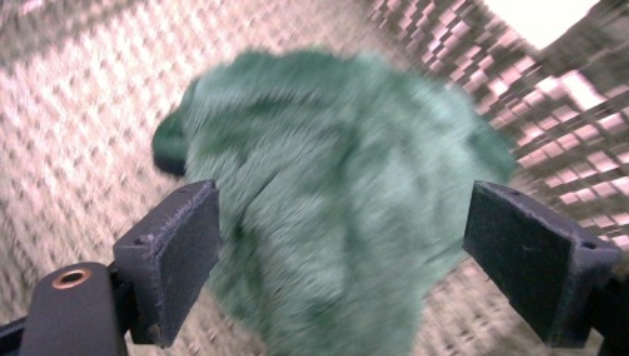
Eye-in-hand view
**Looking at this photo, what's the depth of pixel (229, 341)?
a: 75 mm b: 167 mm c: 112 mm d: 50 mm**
b

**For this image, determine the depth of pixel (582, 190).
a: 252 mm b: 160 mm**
b

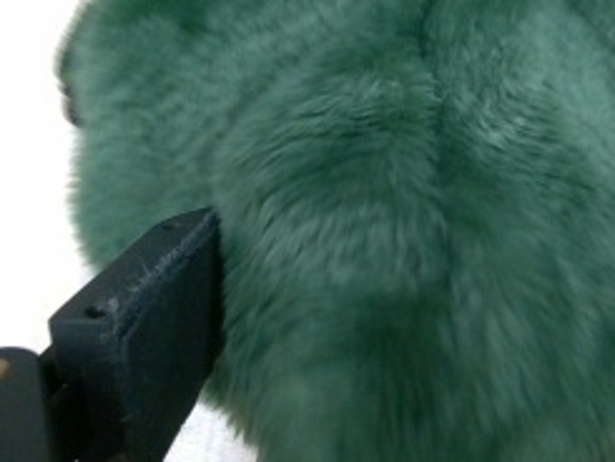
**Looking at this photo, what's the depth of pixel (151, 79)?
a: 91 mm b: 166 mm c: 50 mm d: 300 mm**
a

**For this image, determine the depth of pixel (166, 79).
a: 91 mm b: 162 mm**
a

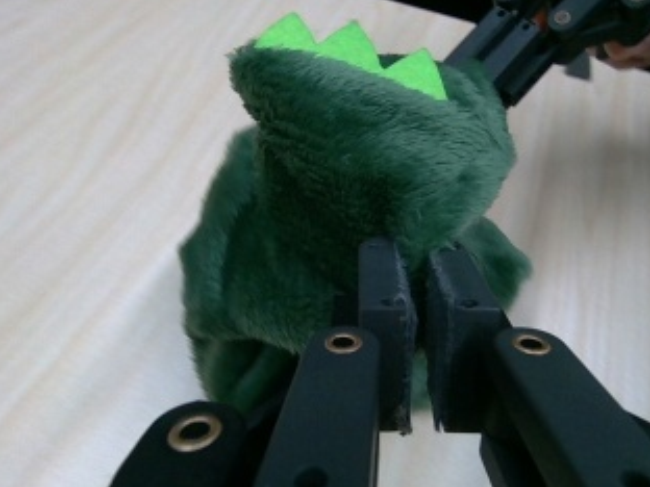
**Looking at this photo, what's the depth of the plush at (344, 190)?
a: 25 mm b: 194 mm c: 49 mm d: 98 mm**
d

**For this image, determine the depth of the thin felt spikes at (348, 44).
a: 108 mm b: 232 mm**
a

